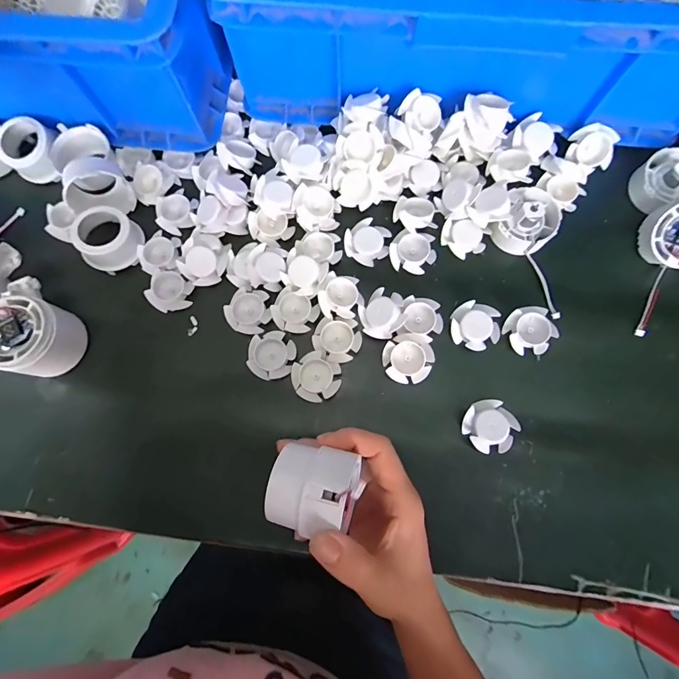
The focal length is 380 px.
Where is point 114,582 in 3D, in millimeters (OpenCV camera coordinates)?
(-556, 600, 927)

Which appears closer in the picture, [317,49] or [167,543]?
[317,49]

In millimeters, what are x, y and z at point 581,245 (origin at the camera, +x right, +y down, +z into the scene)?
(243, -94, 378)

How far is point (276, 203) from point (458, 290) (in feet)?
0.588

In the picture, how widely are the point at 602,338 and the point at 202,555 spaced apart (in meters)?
0.544

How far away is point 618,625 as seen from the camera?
91.0 centimetres

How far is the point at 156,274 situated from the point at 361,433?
9.10 inches

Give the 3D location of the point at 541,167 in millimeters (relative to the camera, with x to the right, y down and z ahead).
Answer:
(185, -158, 345)

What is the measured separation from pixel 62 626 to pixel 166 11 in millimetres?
1190

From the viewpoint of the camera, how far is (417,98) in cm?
31.9

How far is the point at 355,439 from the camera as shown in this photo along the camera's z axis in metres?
0.250

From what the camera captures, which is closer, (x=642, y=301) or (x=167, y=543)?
(x=642, y=301)

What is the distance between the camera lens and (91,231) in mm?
346

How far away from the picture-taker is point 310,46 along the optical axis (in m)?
0.293

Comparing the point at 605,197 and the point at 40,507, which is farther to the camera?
the point at 605,197

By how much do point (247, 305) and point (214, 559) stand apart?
0.386 meters

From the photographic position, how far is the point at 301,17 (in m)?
0.270

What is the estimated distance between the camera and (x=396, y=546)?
0.232 m

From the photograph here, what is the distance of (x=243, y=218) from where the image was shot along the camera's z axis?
0.345m

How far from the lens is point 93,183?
0.359 m

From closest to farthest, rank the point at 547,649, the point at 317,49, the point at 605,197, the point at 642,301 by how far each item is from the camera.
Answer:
the point at 317,49 → the point at 642,301 → the point at 605,197 → the point at 547,649

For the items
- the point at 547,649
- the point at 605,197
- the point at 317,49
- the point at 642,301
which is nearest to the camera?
the point at 317,49

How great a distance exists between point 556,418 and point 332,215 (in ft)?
0.871
